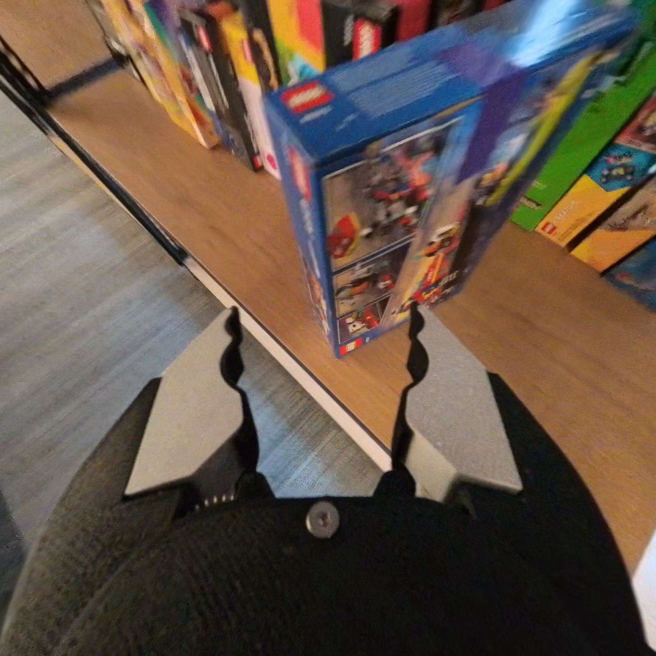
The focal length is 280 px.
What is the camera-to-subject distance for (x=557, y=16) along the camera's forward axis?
13.9 cm

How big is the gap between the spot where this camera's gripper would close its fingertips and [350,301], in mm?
79

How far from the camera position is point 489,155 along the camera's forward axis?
0.162 meters

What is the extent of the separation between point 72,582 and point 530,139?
25.9cm

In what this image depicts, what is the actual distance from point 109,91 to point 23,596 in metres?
0.925

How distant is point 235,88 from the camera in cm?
37.8

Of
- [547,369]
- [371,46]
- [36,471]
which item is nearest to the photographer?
[371,46]

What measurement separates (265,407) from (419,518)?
0.991 meters

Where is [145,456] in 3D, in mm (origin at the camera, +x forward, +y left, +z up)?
(65, 43, -30)

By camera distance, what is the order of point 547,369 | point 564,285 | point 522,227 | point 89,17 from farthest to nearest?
point 89,17 → point 522,227 → point 564,285 → point 547,369

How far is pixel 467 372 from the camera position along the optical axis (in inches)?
3.49

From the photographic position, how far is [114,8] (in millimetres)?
413

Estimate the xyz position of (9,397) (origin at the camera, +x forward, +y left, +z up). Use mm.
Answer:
(1041, 1206, -262)

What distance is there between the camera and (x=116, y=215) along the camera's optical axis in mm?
1376

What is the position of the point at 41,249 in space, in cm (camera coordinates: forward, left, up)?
(131.9, 137.3, 37.7)

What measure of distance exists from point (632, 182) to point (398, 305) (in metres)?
0.287

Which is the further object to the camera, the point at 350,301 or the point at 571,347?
the point at 571,347

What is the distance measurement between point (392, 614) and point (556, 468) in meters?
0.049

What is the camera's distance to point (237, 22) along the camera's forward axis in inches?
12.54

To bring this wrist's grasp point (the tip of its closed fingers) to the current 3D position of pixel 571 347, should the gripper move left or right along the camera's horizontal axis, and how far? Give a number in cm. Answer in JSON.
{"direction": "right", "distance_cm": 30.1}

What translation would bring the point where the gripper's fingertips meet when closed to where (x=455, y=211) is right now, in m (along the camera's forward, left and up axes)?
(0.039, -0.091, 0.068)

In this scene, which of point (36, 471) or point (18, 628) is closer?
point (18, 628)

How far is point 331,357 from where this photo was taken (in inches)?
13.85

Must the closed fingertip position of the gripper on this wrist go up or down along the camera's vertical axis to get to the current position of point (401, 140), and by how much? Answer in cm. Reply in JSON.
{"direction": "up", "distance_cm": 7.1}

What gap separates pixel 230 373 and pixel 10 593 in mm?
1376

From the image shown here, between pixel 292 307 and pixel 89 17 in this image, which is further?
pixel 89 17

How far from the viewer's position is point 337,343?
300 millimetres
